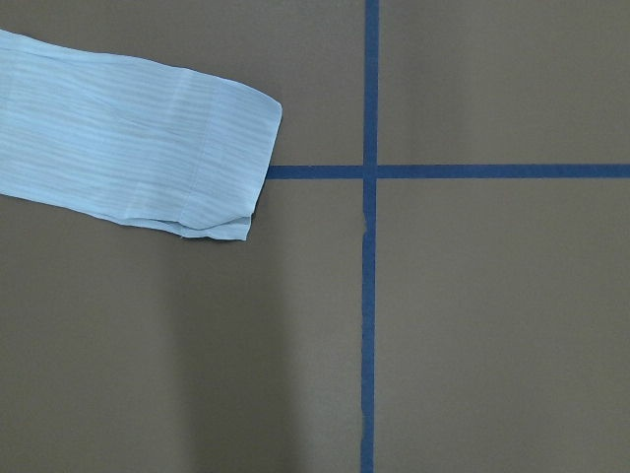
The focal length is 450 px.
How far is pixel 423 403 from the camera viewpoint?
0.342 m

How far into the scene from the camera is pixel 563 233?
1.082 ft

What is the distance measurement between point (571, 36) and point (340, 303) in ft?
0.823

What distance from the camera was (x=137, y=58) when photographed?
0.332 m

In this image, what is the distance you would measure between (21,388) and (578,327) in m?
0.426

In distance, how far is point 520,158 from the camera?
327 mm

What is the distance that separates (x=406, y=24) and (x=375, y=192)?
121 millimetres

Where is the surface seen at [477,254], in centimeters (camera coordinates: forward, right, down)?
(33.3, 11.8, 1.4)

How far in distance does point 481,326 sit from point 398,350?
0.210ft

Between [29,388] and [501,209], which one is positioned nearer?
[501,209]

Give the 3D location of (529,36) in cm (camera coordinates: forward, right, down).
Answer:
(32.1, 15.0, -14.0)

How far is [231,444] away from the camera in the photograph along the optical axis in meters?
0.349

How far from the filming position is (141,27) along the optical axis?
1.084ft

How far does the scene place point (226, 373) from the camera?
1.134 ft

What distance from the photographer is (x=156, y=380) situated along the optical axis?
1.141ft

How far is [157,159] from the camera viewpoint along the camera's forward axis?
333mm

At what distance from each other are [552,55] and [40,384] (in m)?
0.452

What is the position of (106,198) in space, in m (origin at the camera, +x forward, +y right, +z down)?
(0.338, -0.156, -0.027)

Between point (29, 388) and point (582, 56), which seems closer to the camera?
point (582, 56)

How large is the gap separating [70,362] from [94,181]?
0.140 metres
